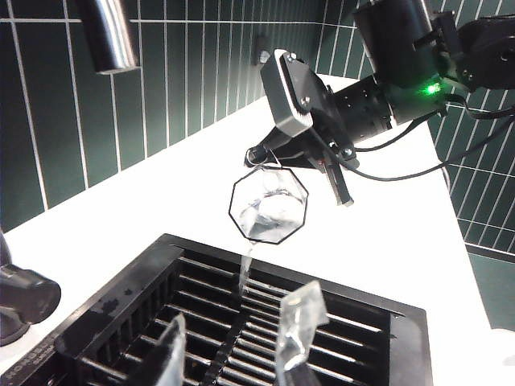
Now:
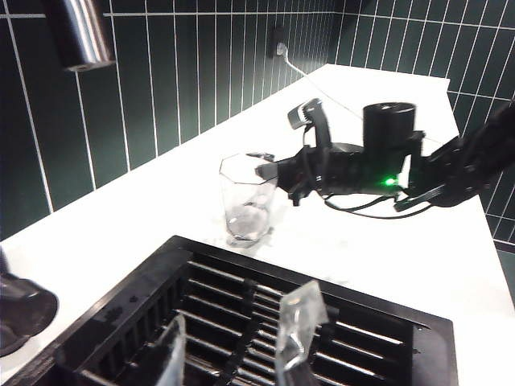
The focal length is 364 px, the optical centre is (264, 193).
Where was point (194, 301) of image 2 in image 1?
[185, 295]
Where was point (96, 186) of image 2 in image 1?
[89, 186]
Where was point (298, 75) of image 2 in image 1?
hidden
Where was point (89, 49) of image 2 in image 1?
[119, 55]
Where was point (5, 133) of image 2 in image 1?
[5, 131]
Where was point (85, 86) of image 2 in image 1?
[81, 89]
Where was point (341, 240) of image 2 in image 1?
[324, 238]
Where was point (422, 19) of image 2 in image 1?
hidden
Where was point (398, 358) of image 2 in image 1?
[377, 345]
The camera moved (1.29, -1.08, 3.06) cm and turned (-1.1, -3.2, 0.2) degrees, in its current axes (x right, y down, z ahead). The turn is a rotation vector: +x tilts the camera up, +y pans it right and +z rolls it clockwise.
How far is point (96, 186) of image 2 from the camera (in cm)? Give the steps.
Match in image 1: (89, 186)
Lens distortion: small
With the camera's turn undone = (89, 186) rotated by (1.1, 3.2, -0.2) degrees = (113, 180)
Shift in x = 113 - 96 = 17 px
Pixels from centre = 113 - 264 = -151 px
Depth = (focal length · move right - pixels from centre · move ahead) / shift = (364 · 1.29 - (-151) · 3.06) / 17 = (469.56 - (-462.06)) / 17 = 931.62 / 17 = 54.8 cm
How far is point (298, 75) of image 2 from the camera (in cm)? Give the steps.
Match in image 1: hidden, so can't triangulate
Depth ≈ 134.7 cm
